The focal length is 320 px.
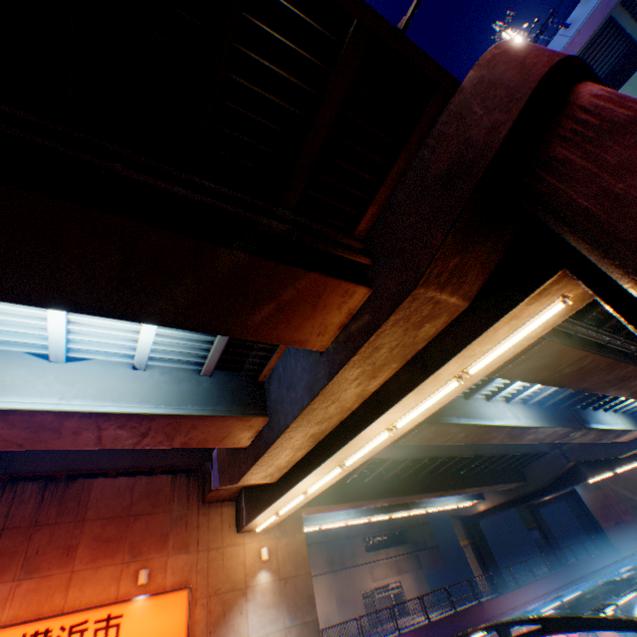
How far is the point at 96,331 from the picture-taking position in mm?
7633

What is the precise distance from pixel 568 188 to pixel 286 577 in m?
16.6

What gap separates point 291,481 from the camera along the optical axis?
10.6 m

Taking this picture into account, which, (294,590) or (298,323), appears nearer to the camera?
(298,323)

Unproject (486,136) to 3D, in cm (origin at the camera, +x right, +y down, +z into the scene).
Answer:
(246, -266, 467)

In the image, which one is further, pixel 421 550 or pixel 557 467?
pixel 421 550

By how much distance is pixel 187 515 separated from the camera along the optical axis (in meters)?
13.4

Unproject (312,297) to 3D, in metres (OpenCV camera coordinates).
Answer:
(-0.13, -0.42, 6.21)

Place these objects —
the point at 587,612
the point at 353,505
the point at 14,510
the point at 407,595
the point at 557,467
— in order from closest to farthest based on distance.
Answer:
1. the point at 14,510
2. the point at 587,612
3. the point at 353,505
4. the point at 557,467
5. the point at 407,595

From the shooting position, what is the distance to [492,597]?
22.3m

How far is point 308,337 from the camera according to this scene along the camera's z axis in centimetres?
714

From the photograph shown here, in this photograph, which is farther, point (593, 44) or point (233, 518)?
point (593, 44)

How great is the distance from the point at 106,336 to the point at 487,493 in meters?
40.2

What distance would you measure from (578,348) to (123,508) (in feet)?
58.4

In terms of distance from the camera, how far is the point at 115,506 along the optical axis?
12516mm

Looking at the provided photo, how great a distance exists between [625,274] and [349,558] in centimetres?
4693

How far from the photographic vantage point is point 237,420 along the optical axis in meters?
9.32

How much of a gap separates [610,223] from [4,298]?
8.22 meters

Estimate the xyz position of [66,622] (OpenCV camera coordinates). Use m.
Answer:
(-7.86, 9.47, 9.92)

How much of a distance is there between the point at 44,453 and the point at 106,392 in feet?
26.7

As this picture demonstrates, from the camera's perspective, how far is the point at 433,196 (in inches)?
211

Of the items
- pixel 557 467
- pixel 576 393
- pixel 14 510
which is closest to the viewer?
pixel 14 510

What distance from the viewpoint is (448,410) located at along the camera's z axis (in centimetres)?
1412
